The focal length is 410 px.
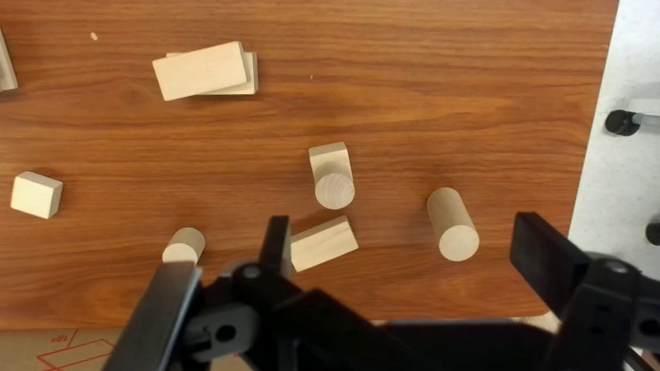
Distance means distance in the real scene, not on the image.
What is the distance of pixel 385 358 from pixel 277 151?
0.288m

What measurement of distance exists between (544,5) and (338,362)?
34.1 cm

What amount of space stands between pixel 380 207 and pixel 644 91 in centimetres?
111.7

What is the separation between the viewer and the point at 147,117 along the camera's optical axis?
1.108 feet

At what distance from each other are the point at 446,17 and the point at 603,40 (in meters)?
0.131

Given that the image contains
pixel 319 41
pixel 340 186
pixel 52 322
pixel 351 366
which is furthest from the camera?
pixel 52 322

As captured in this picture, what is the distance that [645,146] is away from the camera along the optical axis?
114.4 centimetres

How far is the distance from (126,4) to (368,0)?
183 mm

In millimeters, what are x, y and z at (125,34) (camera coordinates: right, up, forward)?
(-157, 116, 317)

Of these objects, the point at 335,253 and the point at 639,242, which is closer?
the point at 335,253

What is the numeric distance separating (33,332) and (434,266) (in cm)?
39.0

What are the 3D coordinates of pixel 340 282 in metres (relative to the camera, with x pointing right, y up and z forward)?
(0.010, -0.093, 0.390)

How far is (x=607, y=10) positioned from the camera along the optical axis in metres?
0.322

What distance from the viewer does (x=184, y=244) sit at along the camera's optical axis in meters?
0.339

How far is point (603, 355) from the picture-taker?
0.246ft

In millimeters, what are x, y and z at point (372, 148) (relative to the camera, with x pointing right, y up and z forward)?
(37, 32, 353)

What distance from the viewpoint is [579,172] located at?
367 mm

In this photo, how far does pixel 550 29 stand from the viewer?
326 millimetres

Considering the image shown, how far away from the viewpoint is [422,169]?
0.361 meters

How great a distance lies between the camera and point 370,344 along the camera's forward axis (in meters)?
0.079

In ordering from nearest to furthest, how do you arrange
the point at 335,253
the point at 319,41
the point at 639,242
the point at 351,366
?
1. the point at 351,366
2. the point at 319,41
3. the point at 335,253
4. the point at 639,242

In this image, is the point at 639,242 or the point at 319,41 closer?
the point at 319,41

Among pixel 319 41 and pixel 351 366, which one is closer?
pixel 351 366
